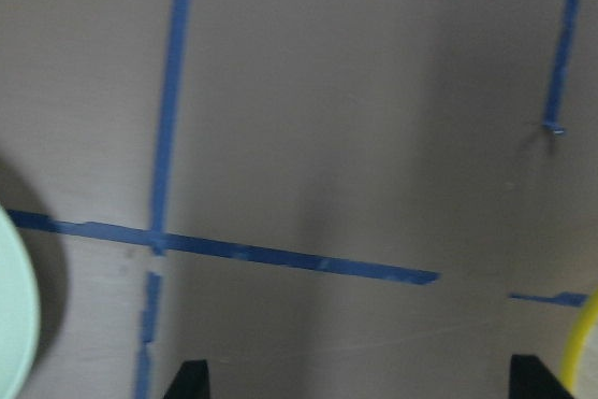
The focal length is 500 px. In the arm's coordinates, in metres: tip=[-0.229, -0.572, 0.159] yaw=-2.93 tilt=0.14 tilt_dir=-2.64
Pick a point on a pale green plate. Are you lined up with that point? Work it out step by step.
Pale green plate: pixel (5, 308)
Going straight down, the gripper lands at: (303, 263)
Offset right in the picture ≈ -0.180 m
Offset up in the picture ≈ -0.017 m
Picture right, in the arm's axes = (cos(yaw), sin(yaw)) = (cos(-2.93), sin(-2.93)) = (-0.978, -0.210)
Picture up, in the arm's axes = (-sin(yaw), cos(yaw)) = (0.210, -0.978)
Move = offset right * picture right + offset up * picture up = -0.180 * (-0.978, -0.210) + (-0.017) * (0.210, -0.978) = (0.172, 0.054) m
Goal = tip + move = (-0.229, -0.572) + (0.172, 0.054) = (-0.057, -0.518) m
Length of the move = sqrt(0.172^2 + 0.054^2) = 0.180 m
Lined up (within 0.02 m)? 0.180 >= 0.02, so no
